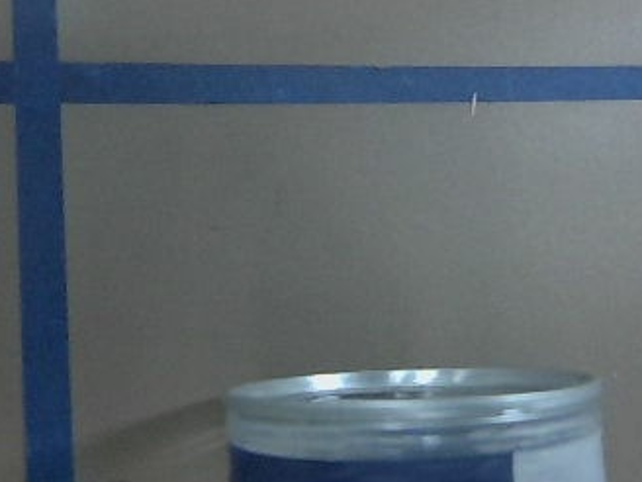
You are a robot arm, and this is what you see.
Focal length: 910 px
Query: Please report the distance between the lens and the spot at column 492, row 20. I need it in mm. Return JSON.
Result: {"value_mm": 245}
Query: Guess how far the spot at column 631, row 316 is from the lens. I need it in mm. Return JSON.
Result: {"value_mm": 251}
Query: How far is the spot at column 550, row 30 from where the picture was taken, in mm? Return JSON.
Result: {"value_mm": 251}
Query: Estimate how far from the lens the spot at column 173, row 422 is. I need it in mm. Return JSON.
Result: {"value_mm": 211}
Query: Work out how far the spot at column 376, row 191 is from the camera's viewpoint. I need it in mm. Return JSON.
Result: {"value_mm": 231}
